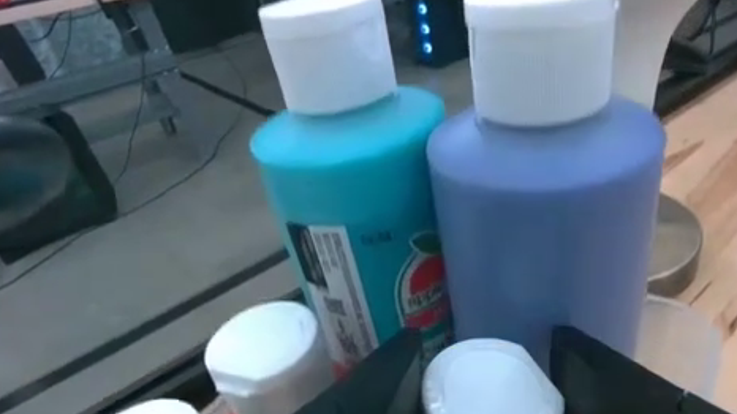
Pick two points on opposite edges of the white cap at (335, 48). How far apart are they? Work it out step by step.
Real size ≈ 2.6 cm
Opposite edges: (274, 63), (388, 37)
Size in the image = √((388 - 274)² + (63 - 37)²) = 117 px
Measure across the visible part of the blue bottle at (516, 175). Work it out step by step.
Real size ≈ 4.3 cm
Opposite edges: (434, 189), (661, 153)
Size in the image = √((661 - 434)² + (189 - 153)²) = 230 px
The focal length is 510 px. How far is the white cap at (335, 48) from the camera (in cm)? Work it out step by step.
Distance = focal length × real size / size in the image = 510 × 2.6 / 117 = 11.3 cm
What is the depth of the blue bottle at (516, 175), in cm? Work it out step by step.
Distance = focal length × real size / size in the image = 510 × 4.3 / 230 = 9.5 cm
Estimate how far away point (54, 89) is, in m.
2.232
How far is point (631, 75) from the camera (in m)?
0.216
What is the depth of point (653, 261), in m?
0.255
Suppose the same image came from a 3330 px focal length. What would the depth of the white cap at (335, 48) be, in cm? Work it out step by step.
Distance = focal length × real size / size in the image = 3330 × 2.6 / 117 = 74.0 cm
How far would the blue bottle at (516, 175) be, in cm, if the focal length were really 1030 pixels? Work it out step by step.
Distance = focal length × real size / size in the image = 1030 × 4.3 / 230 = 19.3 cm
